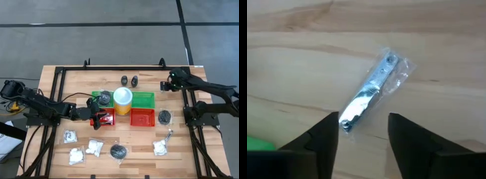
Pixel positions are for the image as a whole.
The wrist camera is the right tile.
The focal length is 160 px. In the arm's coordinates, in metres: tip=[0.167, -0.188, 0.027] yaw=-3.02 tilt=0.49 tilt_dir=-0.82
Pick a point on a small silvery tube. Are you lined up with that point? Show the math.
Small silvery tube: pixel (371, 91)
Going straight down, the gripper lands at: (373, 111)
Gap right in the picture ~ -0.002 m
Gap up in the picture ~ 0.018 m
Picture right, in the arm's axes = (cos(yaw), sin(yaw)) = (cos(-3.02), sin(-3.02)) = (-0.993, -0.121)
Picture up, in the arm's axes = (-sin(yaw), cos(yaw)) = (0.121, -0.993)
Move = gap right * picture right + gap up * picture up = -0.002 * (-0.993, -0.121) + 0.018 * (0.121, -0.993) = (0.004, -0.018) m
New position = tip + move = (0.167, -0.188) + (0.004, -0.018) = (0.171, -0.206) m
Length of the move = sqrt(0.004**2 + (-0.018)**2) = 0.018 m
Lined up (within 0.02 m)? 0.018 < 0.02, so yes
